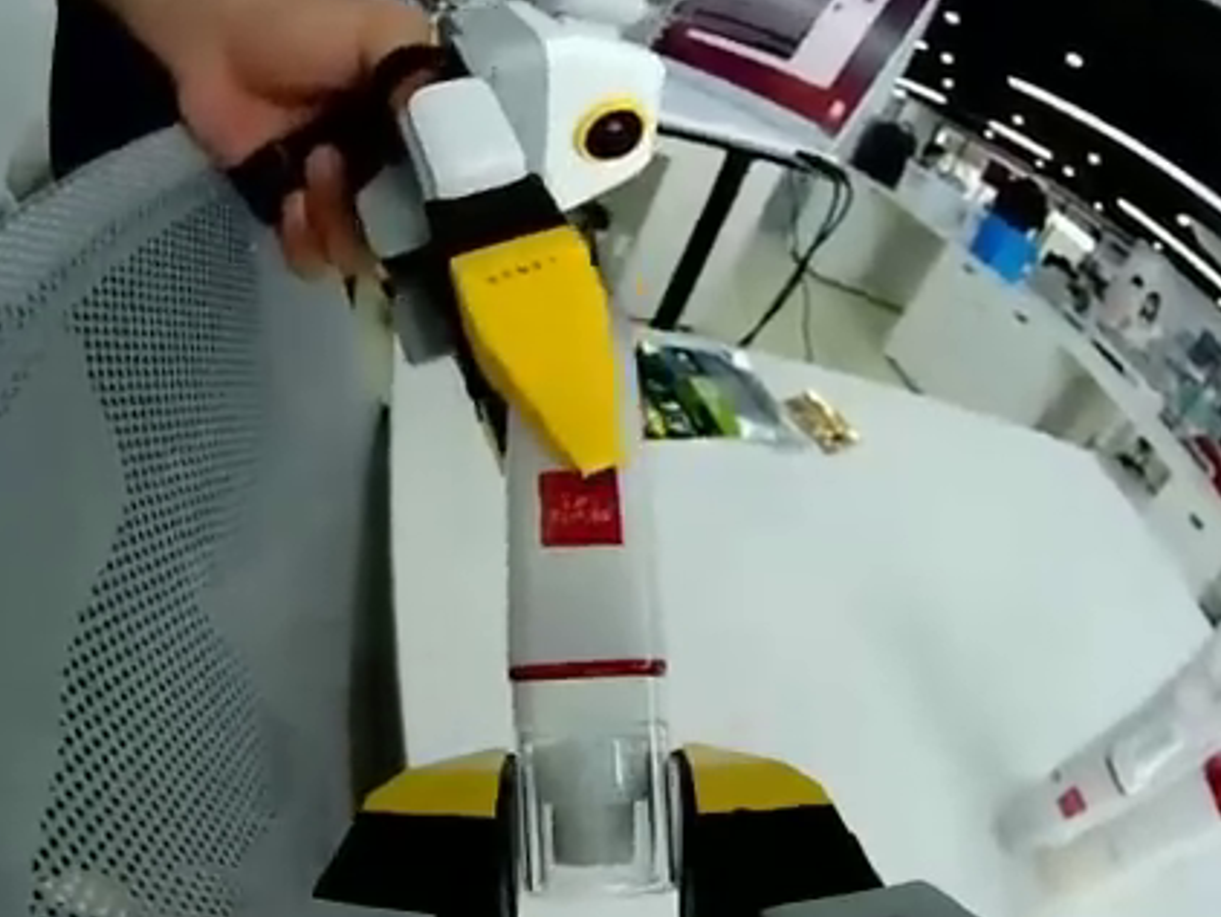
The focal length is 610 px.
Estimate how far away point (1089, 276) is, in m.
3.82
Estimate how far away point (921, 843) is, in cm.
23.6
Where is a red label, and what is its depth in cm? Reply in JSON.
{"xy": [580, 510], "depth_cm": 11.0}
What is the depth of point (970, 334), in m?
2.40
